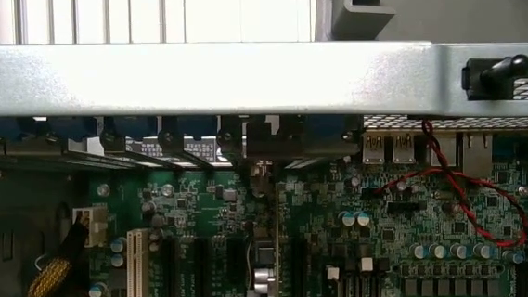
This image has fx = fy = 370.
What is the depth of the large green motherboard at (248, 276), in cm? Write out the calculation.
True size ~ 27.5 cm
Edge pixels: (90, 268), (514, 290)
Size in the image = sqrt((514 - 90)**2 + (290 - 268)**2) = 425 px
Depth = focal length * true size / size in the image = 370 * 27.5 / 425 = 23.9 cm
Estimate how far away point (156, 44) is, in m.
0.084
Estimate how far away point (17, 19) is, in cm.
25.5
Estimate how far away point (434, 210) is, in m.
0.233
